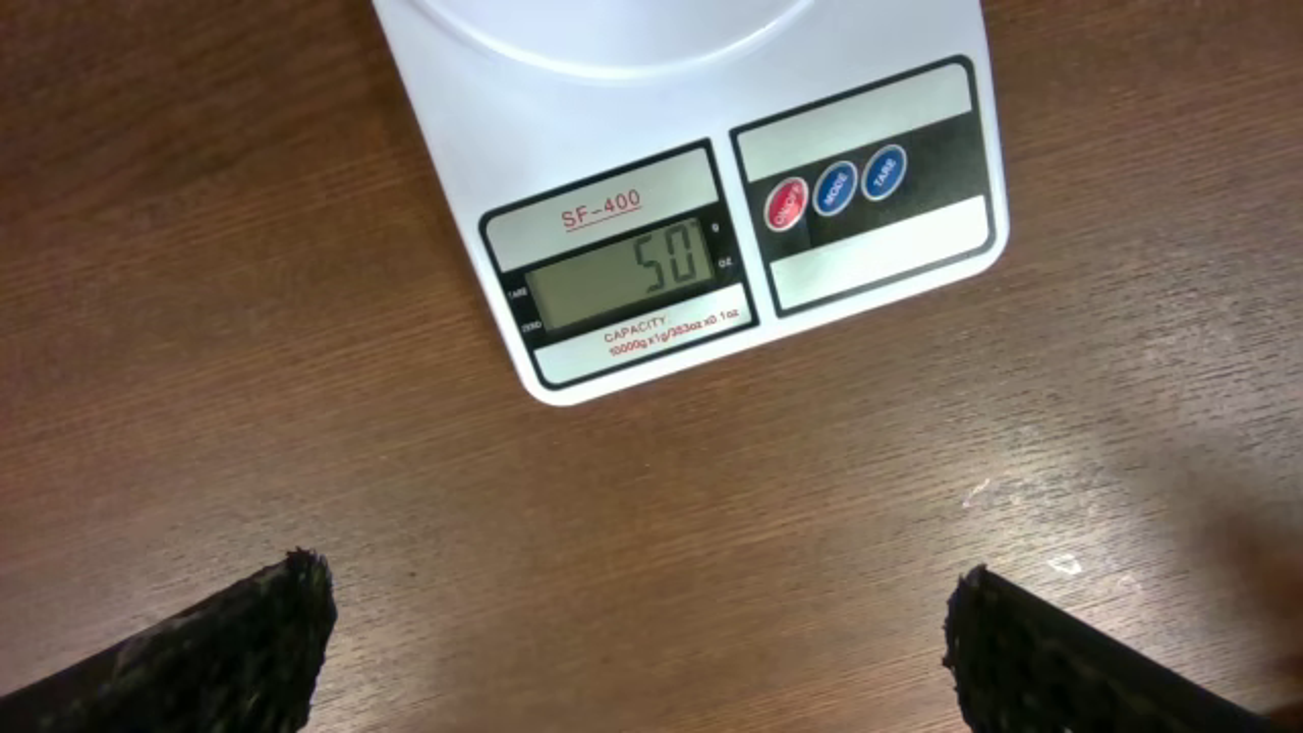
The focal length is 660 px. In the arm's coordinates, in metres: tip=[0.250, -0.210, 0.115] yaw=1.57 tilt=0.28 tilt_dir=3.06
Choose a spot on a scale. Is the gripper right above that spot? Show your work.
Scale: pixel (721, 170)
Where the gripper would land: (641, 402)
Gap right in the picture ≈ 0.022 m
Gap up in the picture ≈ 0.071 m
Picture right, in the arm's axes = (cos(yaw), sin(yaw)) = (cos(1.57), sin(1.57)) = (0.001, 1.000)
Picture up, in the arm's axes = (-sin(yaw), cos(yaw)) = (-1.000, 0.001)
Move = gap right · picture right + gap up · picture up = 0.022 · (0.001, 1.000) + 0.071 · (-1.000, 0.001) = (-0.071, 0.022) m
New position = tip + move = (0.250, -0.210) + (-0.071, 0.022) = (0.179, -0.188) m
Length of the move = √((-0.071)² + 0.022²) = 0.074 m
Lined up (within 0.02 m)? 0.074 ≥ 0.02, so no
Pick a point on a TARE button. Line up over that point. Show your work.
TARE button: pixel (835, 190)
Where the gripper would land: (641, 402)
Gap right in the picture ≈ 0.054 m
Gap up in the picture ≈ 0.067 m
Picture right, in the arm's axes = (cos(yaw), sin(yaw)) = (cos(1.57), sin(1.57)) = (0.001, 1.000)
Picture up, in the arm's axes = (-sin(yaw), cos(yaw)) = (-1.000, 0.001)
Move = gap right · picture right + gap up · picture up = 0.054 · (0.001, 1.000) + 0.067 · (-1.000, 0.001) = (-0.067, 0.054) m
New position = tip + move = (0.250, -0.210) + (-0.067, 0.054) = (0.183, -0.156) m
Length of the move = √((-0.067)² + 0.054²) = 0.086 m
Lined up already (within 0.02 m)? 0.086 ≥ 0.02, so no
